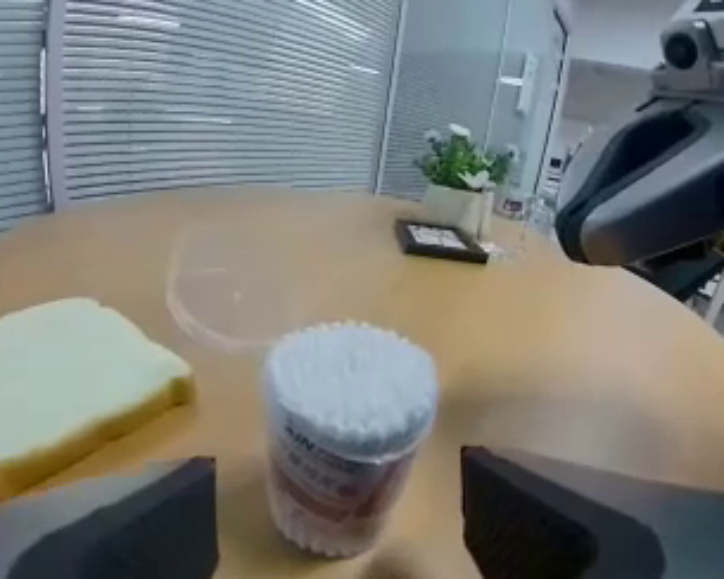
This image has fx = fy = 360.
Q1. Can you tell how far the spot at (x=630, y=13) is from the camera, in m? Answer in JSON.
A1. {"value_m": 2.315}

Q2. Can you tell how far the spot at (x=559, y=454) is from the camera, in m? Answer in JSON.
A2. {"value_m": 0.178}

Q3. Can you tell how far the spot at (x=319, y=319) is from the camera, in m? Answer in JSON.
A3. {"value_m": 0.286}

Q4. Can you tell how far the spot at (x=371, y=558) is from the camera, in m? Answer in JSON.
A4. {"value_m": 0.120}

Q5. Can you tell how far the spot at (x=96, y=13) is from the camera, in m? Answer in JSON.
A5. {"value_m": 0.482}

